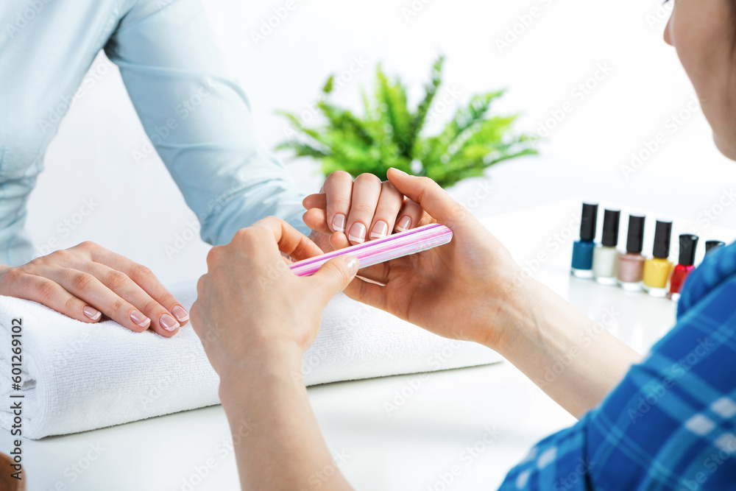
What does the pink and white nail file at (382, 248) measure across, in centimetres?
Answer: 1.7 centimetres.
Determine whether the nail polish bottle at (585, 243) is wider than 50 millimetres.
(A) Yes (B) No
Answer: (B)
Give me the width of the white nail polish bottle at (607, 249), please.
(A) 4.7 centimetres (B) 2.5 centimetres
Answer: (B)
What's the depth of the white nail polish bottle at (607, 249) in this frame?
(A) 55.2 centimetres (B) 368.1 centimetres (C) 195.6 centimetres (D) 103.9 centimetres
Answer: (D)
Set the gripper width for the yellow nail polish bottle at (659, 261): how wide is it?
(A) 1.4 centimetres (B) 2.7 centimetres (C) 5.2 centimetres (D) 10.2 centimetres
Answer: (B)
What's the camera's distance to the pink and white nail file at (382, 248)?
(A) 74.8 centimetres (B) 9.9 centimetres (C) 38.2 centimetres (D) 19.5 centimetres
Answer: (A)
